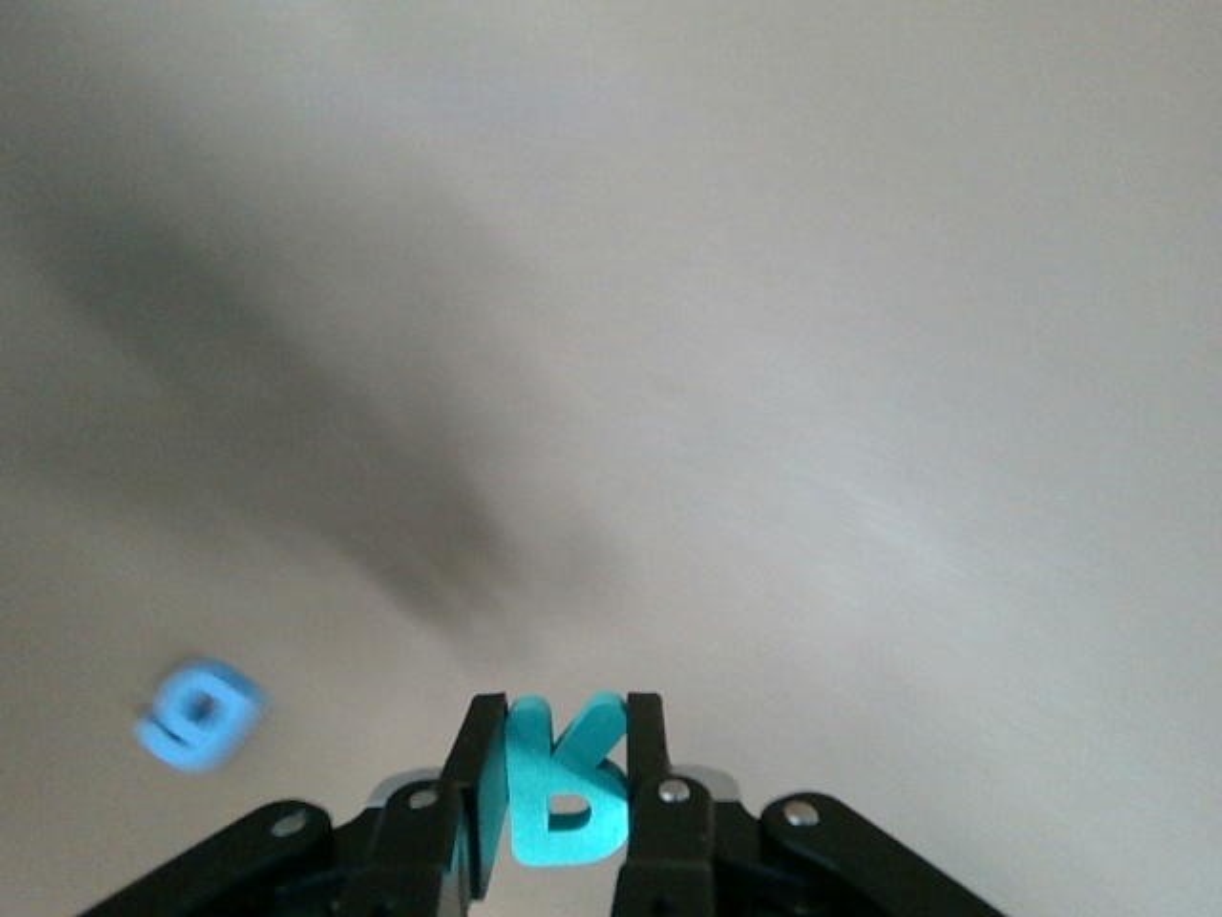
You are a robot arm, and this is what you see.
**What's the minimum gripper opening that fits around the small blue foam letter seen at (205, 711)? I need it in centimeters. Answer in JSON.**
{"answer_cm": 3.0}

